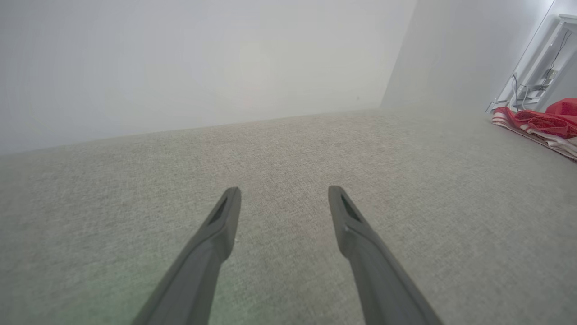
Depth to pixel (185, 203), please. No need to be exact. 0.15 meters.
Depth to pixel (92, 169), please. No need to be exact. 0.18 meters.
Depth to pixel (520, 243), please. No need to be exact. 0.14 meters.
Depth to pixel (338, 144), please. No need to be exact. 0.23 meters.
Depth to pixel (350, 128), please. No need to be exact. 0.26 meters.
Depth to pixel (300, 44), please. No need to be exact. 0.44 meters.
